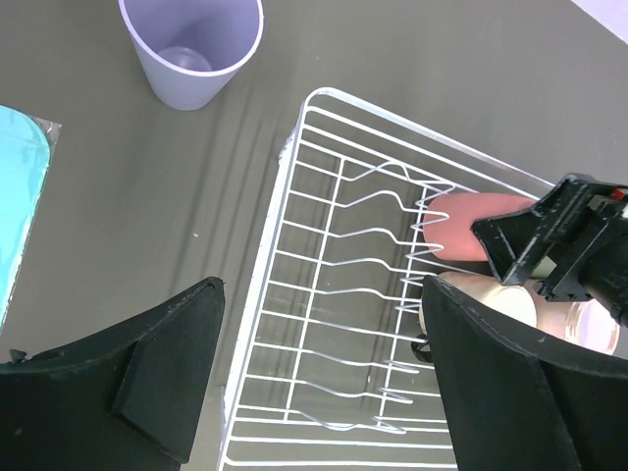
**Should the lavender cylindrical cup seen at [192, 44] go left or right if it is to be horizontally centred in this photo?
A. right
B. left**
A

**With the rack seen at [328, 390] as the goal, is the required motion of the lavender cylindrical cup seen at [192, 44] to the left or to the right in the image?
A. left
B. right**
B

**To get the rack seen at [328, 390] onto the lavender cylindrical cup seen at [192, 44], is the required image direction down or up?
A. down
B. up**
B

